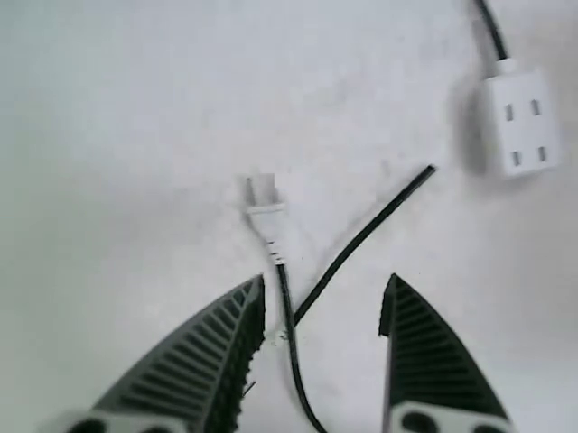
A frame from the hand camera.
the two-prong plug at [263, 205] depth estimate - 24.3 centimeters
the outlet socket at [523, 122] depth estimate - 21.6 centimeters
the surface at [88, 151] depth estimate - 25.0 centimeters
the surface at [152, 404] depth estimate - 8.1 centimeters
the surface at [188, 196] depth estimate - 24.8 centimeters
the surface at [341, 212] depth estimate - 23.8 centimeters
